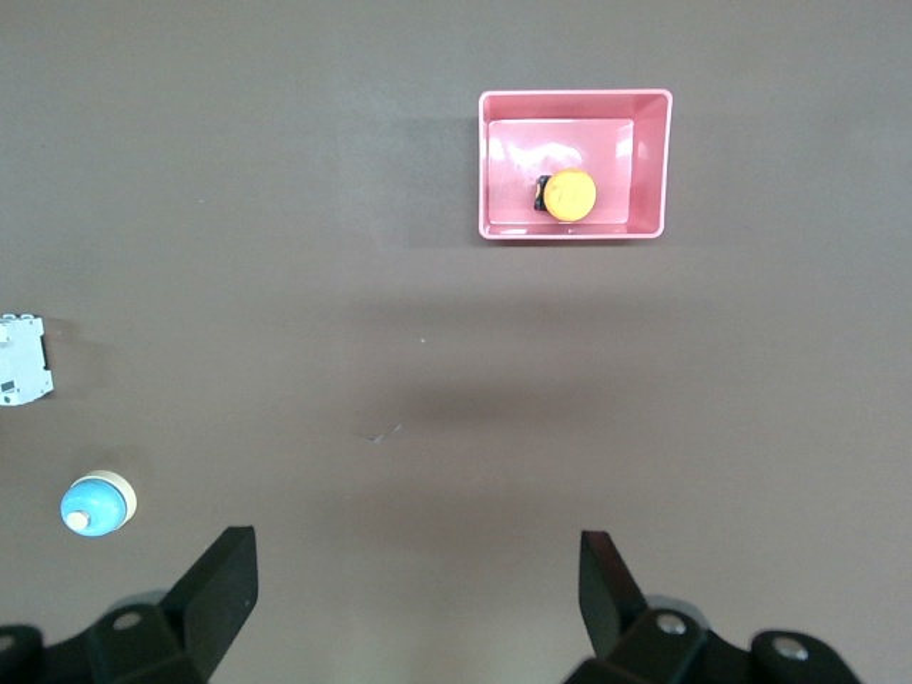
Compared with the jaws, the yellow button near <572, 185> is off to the right.
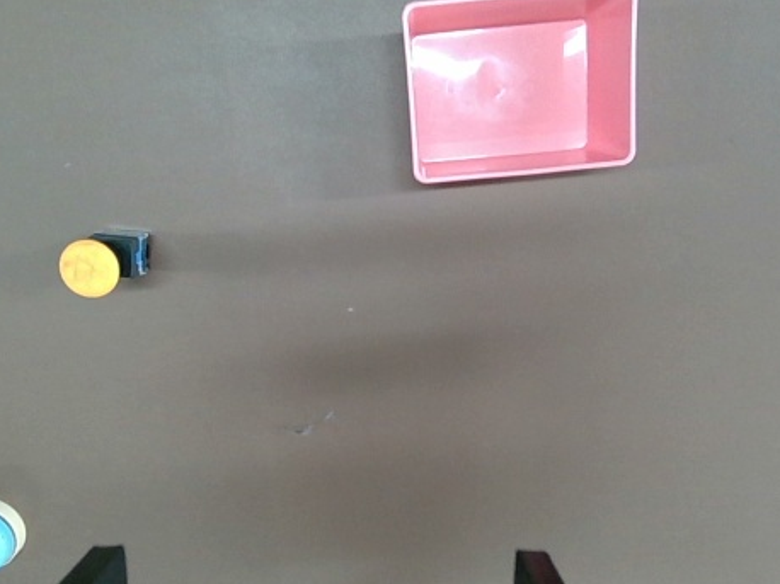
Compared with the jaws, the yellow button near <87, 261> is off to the left.
